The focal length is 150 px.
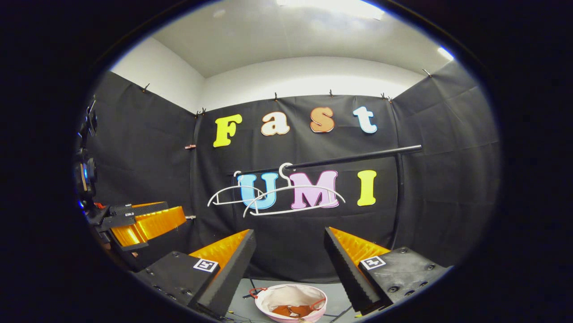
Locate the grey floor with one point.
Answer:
(333, 298)

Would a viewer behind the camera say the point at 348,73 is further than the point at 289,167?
Yes

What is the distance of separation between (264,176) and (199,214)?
0.713 metres

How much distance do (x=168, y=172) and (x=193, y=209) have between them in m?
0.427

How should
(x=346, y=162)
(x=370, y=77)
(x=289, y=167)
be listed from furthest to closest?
(x=370, y=77) > (x=289, y=167) > (x=346, y=162)

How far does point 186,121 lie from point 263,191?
103.8 cm

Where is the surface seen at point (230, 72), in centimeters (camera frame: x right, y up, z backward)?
(-98.6, 181.5, -179.3)

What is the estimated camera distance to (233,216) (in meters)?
1.038

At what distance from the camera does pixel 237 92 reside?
169.8 centimetres

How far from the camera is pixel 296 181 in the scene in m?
1.029

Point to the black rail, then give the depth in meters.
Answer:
(354,158), 0.322 meters

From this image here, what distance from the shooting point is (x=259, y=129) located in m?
1.108

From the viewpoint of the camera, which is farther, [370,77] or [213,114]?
[370,77]

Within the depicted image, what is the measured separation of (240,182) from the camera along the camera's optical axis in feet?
3.425

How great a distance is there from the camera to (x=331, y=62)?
1.589 meters

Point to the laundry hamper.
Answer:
[290, 301]

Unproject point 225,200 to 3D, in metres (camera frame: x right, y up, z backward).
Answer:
(-0.502, -0.325, -1.046)

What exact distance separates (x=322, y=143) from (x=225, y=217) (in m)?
1.037

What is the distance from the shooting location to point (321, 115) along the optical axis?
3.538 feet

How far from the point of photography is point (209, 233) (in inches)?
38.54
